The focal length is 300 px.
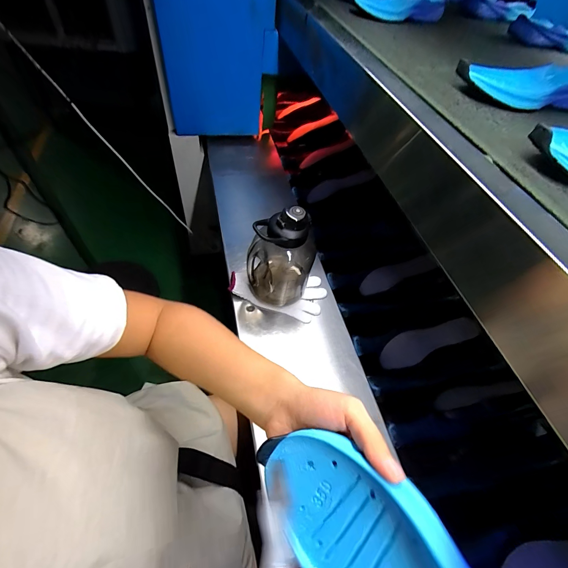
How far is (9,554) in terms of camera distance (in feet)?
0.45

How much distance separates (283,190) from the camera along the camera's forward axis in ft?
3.23

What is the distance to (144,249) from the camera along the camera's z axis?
54.86 inches

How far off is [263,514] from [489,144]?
441mm

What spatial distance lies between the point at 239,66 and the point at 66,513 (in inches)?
40.91

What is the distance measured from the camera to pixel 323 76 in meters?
0.66

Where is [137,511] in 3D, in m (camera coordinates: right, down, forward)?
(-0.117, 0.181, 0.237)

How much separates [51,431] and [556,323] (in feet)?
2.40

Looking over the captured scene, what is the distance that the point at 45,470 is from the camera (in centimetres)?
17.1

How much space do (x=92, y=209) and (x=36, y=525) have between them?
1270 mm

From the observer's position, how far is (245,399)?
0.26 metres

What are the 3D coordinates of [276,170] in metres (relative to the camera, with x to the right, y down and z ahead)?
(-0.028, -0.407, 1.068)

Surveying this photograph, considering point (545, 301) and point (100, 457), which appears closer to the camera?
point (100, 457)

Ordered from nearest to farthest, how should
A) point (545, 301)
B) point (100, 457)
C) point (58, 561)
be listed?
point (58, 561)
point (100, 457)
point (545, 301)

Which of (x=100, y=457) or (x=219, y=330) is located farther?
(x=219, y=330)

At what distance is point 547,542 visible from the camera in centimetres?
47.6

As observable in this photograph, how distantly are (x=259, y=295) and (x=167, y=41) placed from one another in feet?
1.84

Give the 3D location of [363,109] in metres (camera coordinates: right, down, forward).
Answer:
(0.292, -0.639, 1.087)

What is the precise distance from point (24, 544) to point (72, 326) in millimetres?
126

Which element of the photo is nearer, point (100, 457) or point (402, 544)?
point (402, 544)

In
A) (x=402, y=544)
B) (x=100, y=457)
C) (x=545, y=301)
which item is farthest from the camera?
(x=545, y=301)

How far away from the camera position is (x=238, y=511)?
1.438 ft

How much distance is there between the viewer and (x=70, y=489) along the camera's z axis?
0.593 feet
